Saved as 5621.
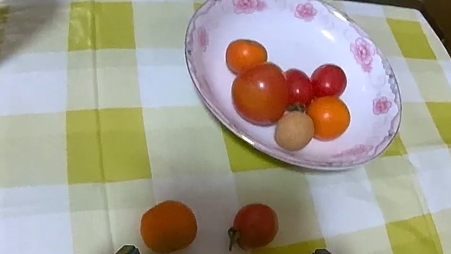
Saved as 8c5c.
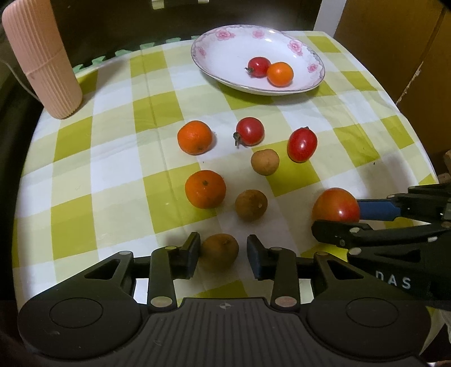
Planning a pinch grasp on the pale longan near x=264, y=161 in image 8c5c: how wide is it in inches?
approximately 1.1 inches
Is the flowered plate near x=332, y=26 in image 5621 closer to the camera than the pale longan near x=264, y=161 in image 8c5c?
nope
